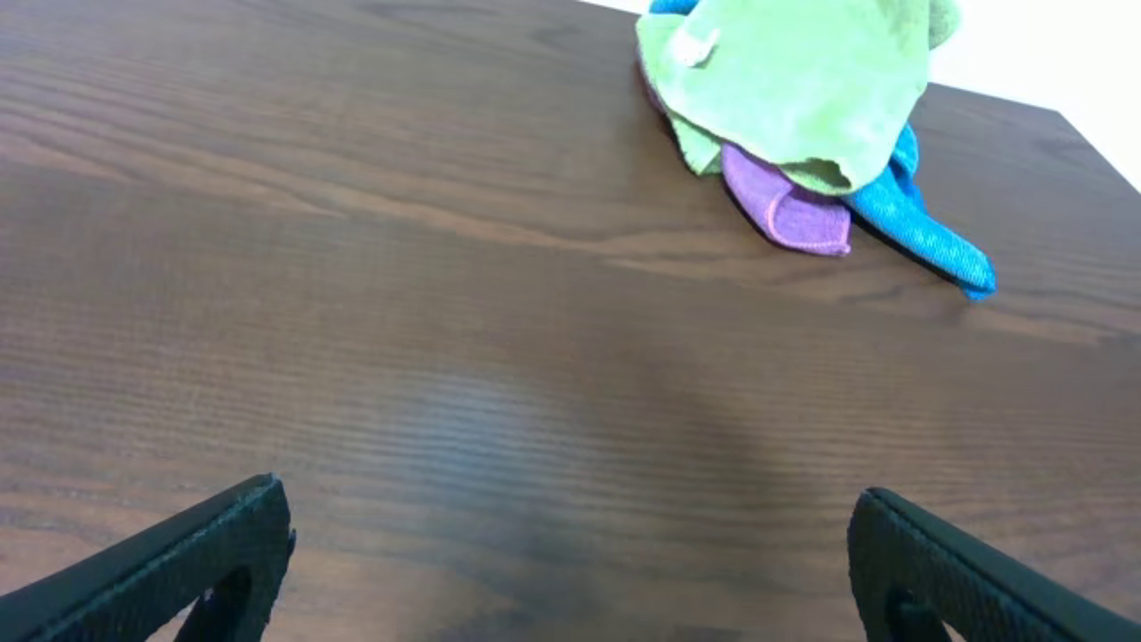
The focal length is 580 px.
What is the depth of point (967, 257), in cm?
34.7
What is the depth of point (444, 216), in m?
0.317
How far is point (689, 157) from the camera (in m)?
0.377
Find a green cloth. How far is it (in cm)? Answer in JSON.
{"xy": [806, 86], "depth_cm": 35.7}
